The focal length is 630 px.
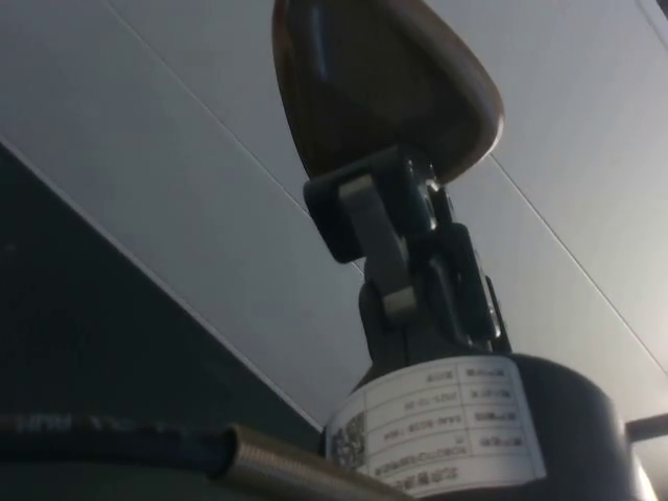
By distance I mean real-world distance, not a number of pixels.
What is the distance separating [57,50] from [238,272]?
1.965ft

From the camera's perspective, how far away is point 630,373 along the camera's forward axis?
160.5 cm

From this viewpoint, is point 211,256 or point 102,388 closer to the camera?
point 102,388

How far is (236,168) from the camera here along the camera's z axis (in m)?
1.387

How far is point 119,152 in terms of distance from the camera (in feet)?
4.587

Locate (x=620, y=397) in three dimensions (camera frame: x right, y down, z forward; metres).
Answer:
(0.728, 0.347, 1.639)

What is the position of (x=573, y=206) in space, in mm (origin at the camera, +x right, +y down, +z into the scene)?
(516, -121, 1388)

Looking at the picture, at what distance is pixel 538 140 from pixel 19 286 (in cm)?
112.9

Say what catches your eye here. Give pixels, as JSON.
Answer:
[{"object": "white label", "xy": [444, 423]}]

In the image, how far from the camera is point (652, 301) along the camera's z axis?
1.497 metres

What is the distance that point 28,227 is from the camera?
4.660 feet

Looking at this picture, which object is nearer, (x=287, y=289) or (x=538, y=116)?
(x=538, y=116)

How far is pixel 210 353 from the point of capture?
155.3 centimetres

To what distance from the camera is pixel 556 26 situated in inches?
47.99

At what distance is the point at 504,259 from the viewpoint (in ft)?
4.803

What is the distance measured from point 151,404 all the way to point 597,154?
42.38 inches

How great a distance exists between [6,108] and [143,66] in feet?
1.052
